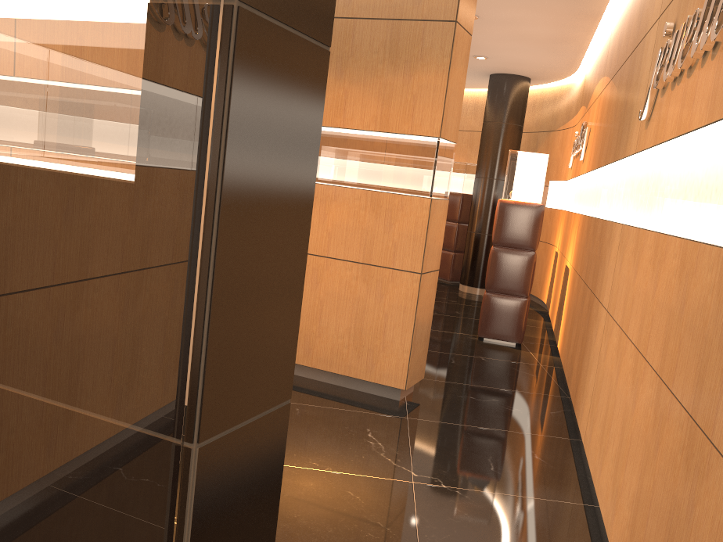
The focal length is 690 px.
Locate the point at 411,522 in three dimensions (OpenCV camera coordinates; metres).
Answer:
(0.23, 1.15, 3.15)

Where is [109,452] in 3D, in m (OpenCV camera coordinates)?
(-0.42, 0.30, 1.15)

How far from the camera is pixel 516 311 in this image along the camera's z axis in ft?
23.6

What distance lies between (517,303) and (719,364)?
532cm

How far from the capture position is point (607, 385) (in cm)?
364

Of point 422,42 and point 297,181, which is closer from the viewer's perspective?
point 297,181

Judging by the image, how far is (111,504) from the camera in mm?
1176

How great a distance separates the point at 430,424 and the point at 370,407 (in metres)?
0.44

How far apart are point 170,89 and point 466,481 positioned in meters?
3.03

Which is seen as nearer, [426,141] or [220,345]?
[220,345]

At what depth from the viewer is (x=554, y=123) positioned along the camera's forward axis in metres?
10.5

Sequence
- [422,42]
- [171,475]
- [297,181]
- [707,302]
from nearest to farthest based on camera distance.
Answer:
[171,475]
[297,181]
[707,302]
[422,42]

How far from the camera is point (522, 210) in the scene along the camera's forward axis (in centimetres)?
707

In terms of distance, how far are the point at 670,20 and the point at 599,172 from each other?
225 cm

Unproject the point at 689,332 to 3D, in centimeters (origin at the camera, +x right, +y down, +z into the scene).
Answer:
(106, 20, 224)

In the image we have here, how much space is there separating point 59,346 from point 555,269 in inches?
342

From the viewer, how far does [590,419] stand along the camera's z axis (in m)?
4.05

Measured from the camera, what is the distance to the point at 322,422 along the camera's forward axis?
14.1ft

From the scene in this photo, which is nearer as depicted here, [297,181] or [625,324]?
[297,181]

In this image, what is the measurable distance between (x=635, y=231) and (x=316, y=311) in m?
2.37

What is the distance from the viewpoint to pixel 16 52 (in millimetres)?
816

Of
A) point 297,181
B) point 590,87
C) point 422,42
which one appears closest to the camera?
point 297,181

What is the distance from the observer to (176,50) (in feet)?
3.83
